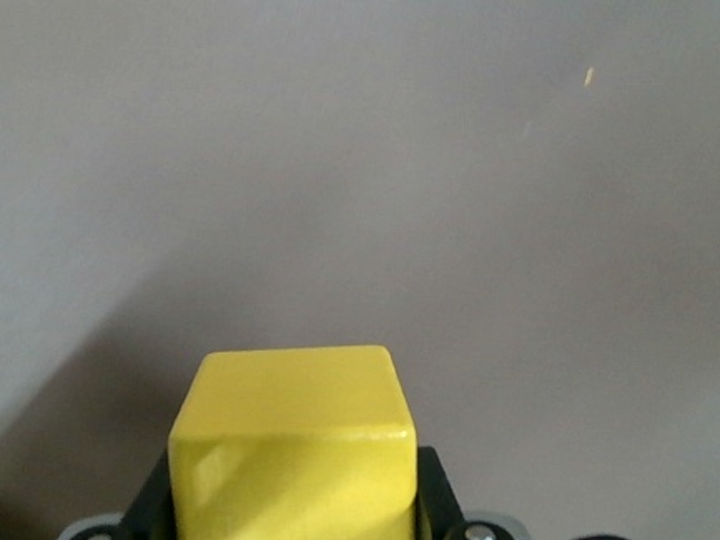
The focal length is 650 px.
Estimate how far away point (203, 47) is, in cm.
33.6
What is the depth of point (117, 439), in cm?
39.5
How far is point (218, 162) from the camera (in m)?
0.355
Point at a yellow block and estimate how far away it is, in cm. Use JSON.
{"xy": [293, 442], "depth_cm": 12.7}
